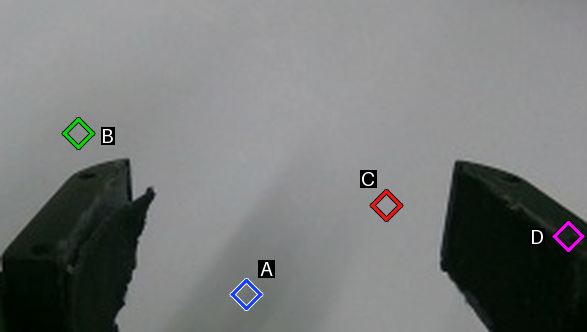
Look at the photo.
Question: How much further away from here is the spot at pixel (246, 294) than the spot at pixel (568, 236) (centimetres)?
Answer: 9.2 centimetres.

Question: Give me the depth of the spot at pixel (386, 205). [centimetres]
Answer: 19.7 centimetres.

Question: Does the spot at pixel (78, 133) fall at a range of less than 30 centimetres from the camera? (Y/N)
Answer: Y.

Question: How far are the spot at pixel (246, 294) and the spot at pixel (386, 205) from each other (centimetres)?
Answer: 6.3 centimetres.

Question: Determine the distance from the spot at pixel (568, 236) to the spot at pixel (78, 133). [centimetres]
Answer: 15.6 centimetres.

